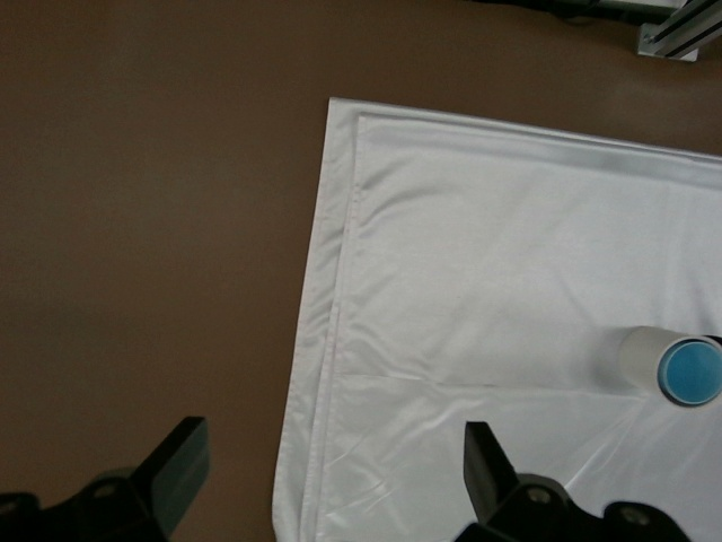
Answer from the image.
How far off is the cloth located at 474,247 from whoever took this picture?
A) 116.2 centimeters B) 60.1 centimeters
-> B
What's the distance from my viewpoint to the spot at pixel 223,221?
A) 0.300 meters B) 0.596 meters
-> B
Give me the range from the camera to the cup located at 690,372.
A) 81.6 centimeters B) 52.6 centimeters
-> B
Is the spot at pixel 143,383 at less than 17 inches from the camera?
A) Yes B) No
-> B
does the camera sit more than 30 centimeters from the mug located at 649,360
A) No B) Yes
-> B
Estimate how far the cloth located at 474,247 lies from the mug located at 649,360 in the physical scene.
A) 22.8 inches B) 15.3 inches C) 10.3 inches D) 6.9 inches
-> C
